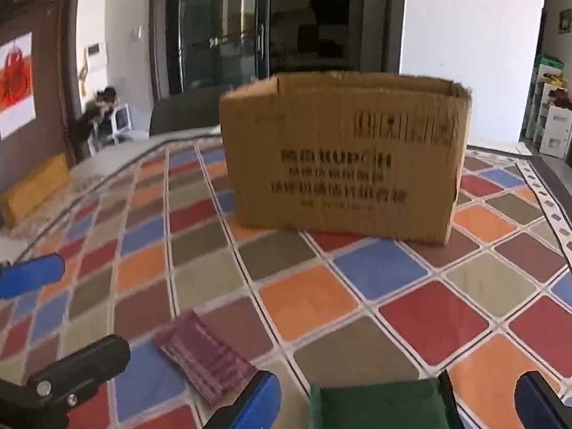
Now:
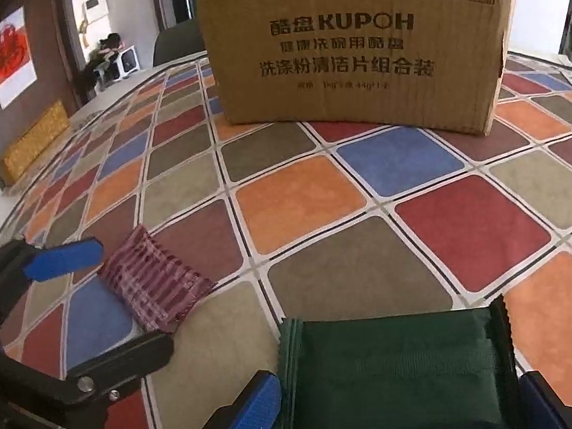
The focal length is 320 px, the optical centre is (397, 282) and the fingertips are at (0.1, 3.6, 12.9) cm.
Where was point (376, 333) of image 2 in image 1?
[370, 393]
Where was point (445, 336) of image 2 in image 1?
[415, 394]
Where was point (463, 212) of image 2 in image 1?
[426, 310]
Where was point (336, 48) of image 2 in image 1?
[332, 178]
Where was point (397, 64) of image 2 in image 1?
[378, 192]
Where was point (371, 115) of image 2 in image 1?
[358, 229]
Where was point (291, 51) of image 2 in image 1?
[297, 176]
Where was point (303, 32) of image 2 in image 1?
[307, 162]
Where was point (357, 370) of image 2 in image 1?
[359, 415]
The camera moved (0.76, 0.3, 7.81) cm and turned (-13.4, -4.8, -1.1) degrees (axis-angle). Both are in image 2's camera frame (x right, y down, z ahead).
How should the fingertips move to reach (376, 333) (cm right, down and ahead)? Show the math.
Same point in image 1: (370, 393)
Lens distortion: small
Without the rotation = (370, 393) rotated by (13.4, 4.8, 1.1) degrees = (396, 314)
Disparity in x = 396 - 376 = 20 px
Pixels from centre = 396 - 397 = -1 px
Depth = (focal length * move right - pixels from centre * move ahead) / disparity = (320 * 0.76 - (-1) * 7.81) / 20 = (243.2 - (-7.81)) / 20 = 251.01 / 20 = 12.6 cm
Right of the camera = (x - centre x) * depth / focal length = (376 - 397) * 12.6 / 320 = -0.8 cm
Down from the camera = (y - centre y) * depth / focal length = (333 - 282) * 12.6 / 320 = 2.0 cm
From the fingertips = (right, down, depth) - fingertips = (-0.8, 2.0, 12.6) - (0.1, 3.6, 12.9) = (-0.9, -1.6, -0.3) cm
Would the fingertips close on that exact spot? maybe
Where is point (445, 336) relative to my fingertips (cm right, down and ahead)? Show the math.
Same point in image 1: (415, 394)
Lens distortion: too large to triangulate
Depth by eye: about 11.9 cm
Right of the camera = (x - centre x) * depth / focal length = (445 - 397) * 11.9 / 320 = 1.8 cm
Down from the camera = (y - centre y) * depth / focal length = (336 - 282) * 11.9 / 320 = 2.0 cm
From the fingertips = (right, down, depth) - fingertips = (1.8, 2.0, 11.9) - (0.1, 3.6, 12.9) = (1.7, -1.6, -1.0) cm
Would the fingertips close on that exact spot? maybe
